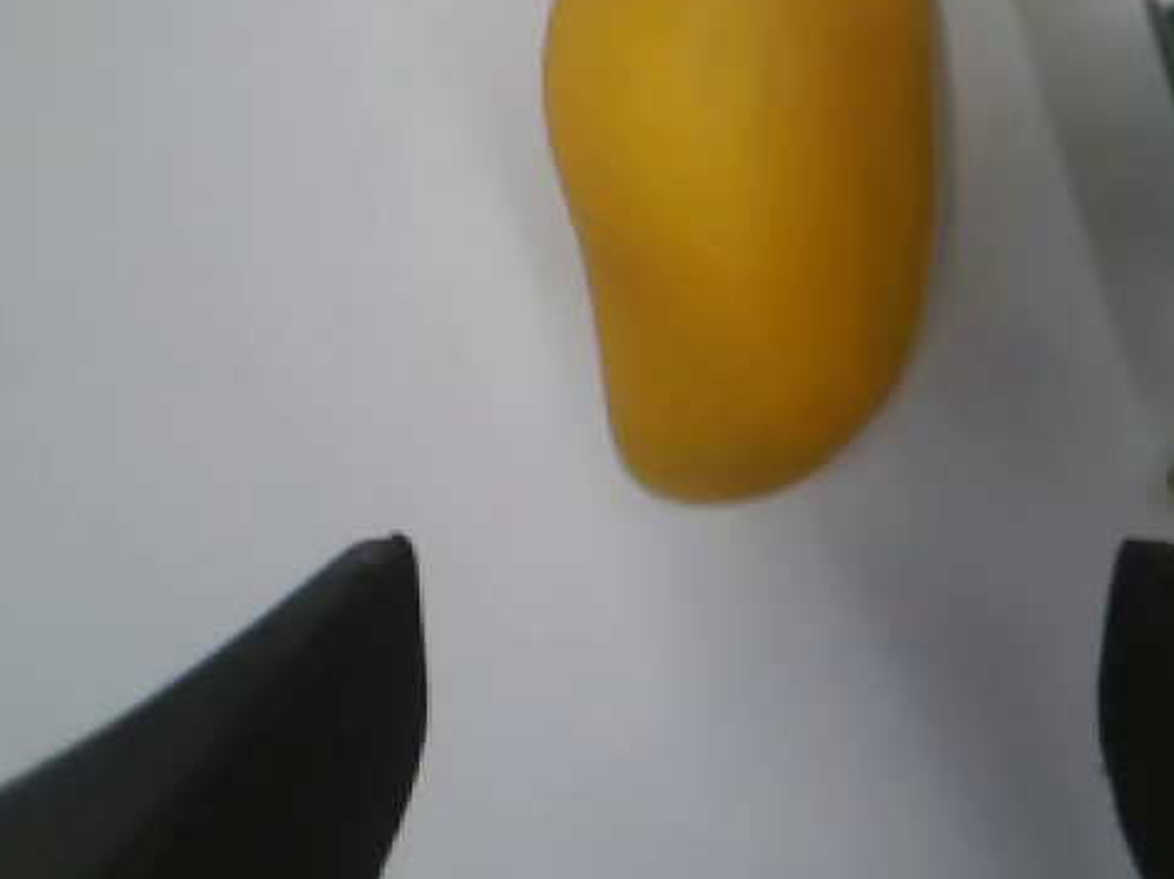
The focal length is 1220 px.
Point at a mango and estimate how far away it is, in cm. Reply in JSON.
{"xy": [743, 132], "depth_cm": 17.7}
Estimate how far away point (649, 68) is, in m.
0.179
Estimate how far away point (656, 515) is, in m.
0.246
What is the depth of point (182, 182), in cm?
23.7
